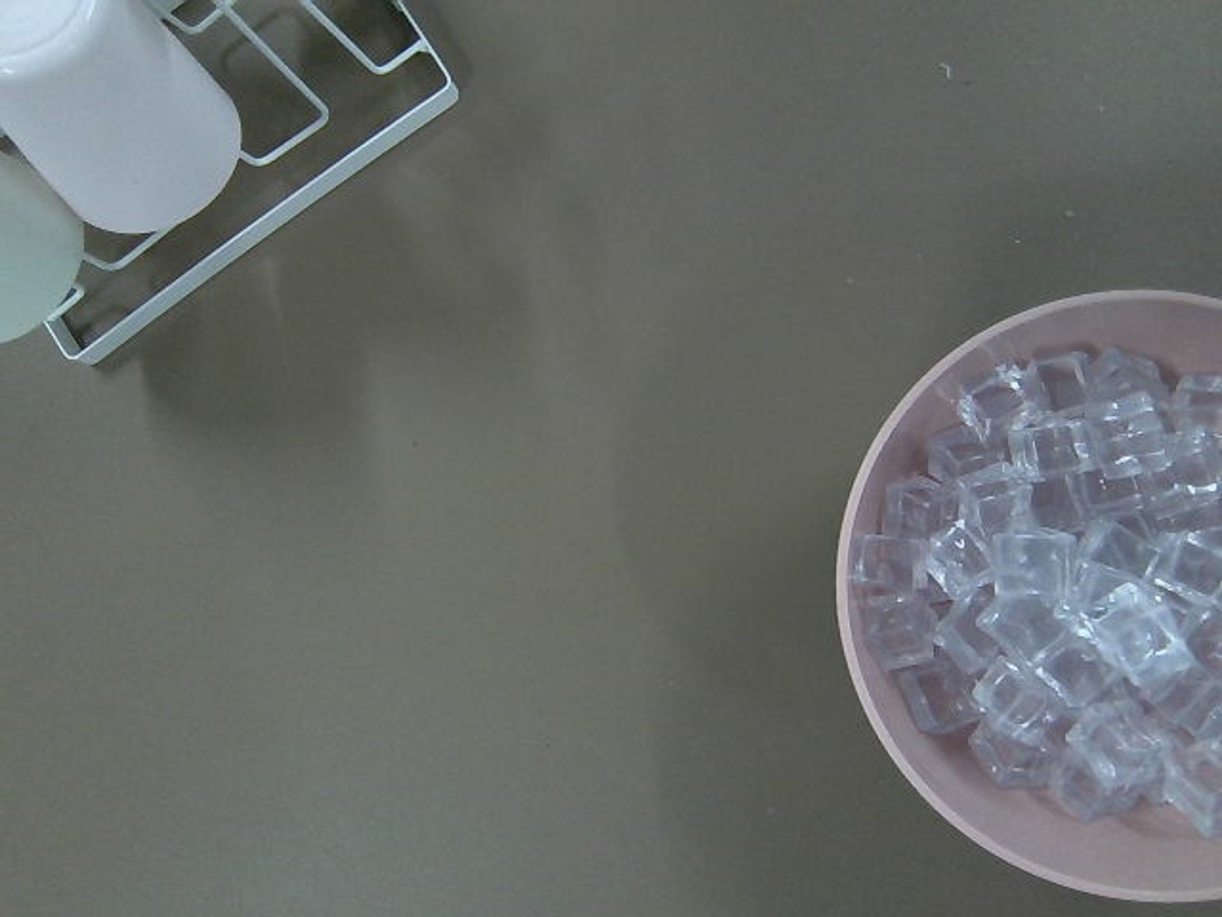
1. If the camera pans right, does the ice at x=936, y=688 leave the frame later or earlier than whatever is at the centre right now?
later
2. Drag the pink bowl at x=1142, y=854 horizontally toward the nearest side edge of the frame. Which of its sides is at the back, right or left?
left
